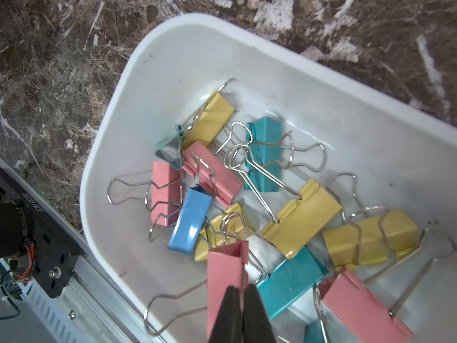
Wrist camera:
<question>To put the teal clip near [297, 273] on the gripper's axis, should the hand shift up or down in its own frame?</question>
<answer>The gripper should go down.</answer>
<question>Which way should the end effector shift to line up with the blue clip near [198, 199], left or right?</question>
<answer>That's left.</answer>
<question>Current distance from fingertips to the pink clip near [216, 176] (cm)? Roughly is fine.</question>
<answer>I estimate 8 cm.</answer>
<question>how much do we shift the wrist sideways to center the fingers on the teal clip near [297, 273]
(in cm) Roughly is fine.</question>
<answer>My estimate is 4 cm to the right.</answer>
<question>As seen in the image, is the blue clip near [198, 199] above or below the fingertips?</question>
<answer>The blue clip near [198, 199] appears above the fingertips in the image.</answer>
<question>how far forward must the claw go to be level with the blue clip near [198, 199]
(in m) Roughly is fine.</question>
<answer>Something like 0.08 m.</answer>
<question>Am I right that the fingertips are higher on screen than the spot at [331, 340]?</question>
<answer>Yes.</answer>
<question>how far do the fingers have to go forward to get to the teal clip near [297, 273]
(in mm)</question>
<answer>Something like 40 mm.</answer>
